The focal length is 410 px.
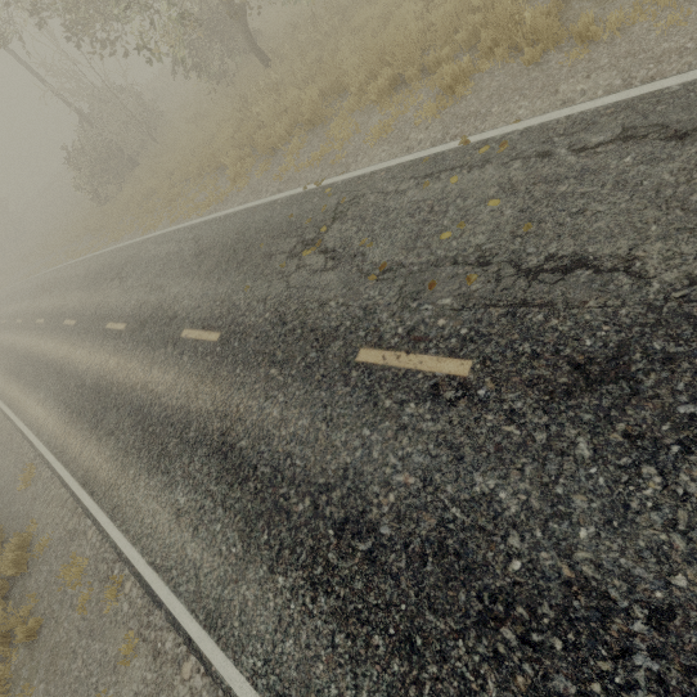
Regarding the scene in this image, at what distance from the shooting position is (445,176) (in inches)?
231

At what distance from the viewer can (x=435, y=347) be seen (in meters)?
4.42

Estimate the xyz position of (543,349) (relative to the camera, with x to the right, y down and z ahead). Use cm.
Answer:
(175, 1, 368)

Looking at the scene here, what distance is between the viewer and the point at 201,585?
4.96 m

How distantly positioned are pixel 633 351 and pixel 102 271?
686 inches

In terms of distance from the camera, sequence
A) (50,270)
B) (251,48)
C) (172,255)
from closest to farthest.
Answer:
(172,255) → (251,48) → (50,270)

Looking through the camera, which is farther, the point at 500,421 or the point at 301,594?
the point at 301,594

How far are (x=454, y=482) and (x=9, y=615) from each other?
8.78m

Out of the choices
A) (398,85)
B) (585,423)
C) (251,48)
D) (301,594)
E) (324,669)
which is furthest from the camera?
(251,48)

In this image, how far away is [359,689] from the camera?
3.31 meters

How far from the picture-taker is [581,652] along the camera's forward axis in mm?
2586

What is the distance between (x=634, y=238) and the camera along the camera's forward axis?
3684 mm

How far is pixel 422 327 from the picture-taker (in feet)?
15.3

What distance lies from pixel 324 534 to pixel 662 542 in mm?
2831

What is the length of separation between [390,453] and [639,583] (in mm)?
2157

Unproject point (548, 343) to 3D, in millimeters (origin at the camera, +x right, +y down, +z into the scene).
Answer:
(1795, -39, 3676)

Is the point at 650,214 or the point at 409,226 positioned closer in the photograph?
the point at 650,214

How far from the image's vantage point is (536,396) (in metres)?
3.51

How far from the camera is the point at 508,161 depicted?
5251 mm

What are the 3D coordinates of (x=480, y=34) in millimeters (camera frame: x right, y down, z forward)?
(2386, -5674, 7504)

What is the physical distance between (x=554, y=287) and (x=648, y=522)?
213 cm

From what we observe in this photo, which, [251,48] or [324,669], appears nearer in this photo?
[324,669]

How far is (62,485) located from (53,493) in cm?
40
